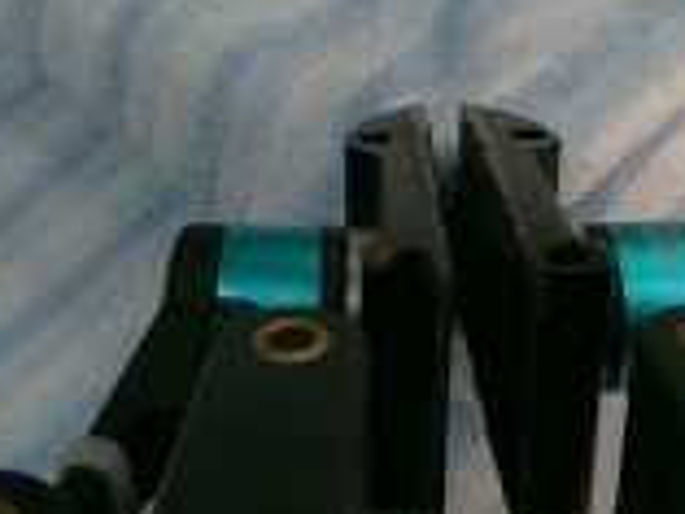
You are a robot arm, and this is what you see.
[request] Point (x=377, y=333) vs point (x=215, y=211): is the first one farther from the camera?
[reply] no
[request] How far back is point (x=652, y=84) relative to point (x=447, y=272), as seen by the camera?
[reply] 5.7 centimeters
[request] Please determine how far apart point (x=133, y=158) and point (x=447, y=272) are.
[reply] 9.6 centimeters
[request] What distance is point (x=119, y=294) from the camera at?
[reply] 14.9 centimeters
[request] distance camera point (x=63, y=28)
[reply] 15.6 centimeters
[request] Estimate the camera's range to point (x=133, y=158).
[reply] 16.1 centimeters
